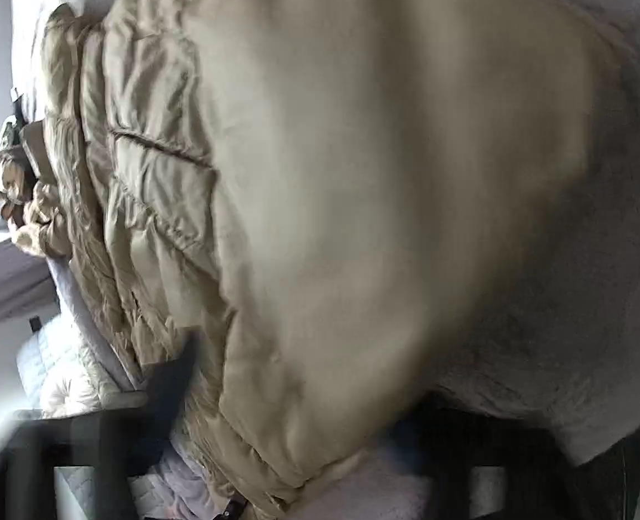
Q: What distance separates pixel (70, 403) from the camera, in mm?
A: 1190 mm
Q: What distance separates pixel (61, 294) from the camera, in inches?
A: 34.5 in
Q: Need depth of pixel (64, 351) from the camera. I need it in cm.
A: 147.8 cm
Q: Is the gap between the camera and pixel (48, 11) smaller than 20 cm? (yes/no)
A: no
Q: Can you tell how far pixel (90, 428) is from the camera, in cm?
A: 5.8 cm
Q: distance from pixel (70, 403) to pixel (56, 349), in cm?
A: 48.3 cm
